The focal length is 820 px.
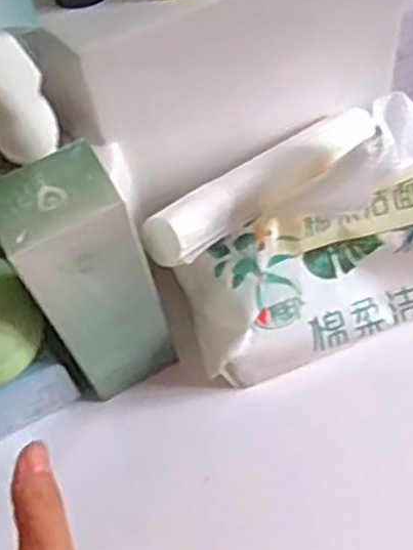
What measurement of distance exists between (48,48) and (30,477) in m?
0.189

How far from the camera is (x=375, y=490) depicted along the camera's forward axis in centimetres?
51.9

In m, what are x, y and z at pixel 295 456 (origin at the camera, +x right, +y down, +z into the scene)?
(0.058, 0.116, 0.530)

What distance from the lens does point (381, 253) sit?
1.522 feet

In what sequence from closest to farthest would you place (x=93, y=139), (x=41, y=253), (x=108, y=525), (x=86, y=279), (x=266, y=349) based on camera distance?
(x=41, y=253), (x=86, y=279), (x=93, y=139), (x=266, y=349), (x=108, y=525)

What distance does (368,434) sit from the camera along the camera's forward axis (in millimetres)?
523

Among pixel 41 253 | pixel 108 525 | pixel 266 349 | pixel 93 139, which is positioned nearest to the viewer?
pixel 41 253

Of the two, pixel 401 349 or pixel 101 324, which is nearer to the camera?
pixel 101 324

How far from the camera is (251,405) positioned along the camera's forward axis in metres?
0.536

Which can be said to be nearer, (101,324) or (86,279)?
(86,279)

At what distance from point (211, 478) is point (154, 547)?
0.054 m

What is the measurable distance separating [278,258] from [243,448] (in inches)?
5.41

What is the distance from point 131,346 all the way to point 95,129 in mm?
123

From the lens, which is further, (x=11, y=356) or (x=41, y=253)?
(x=11, y=356)

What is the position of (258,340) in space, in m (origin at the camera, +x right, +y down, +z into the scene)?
(0.030, 0.037, 0.463)

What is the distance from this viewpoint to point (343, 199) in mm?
414

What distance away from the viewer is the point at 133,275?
40.0cm

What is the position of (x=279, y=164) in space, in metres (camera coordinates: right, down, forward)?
(0.040, -0.061, 0.448)

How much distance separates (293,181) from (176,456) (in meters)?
0.196

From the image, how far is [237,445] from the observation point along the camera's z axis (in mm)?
532

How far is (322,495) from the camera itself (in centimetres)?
52.4

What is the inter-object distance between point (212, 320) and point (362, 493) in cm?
15.6

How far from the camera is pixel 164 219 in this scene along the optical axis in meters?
0.424
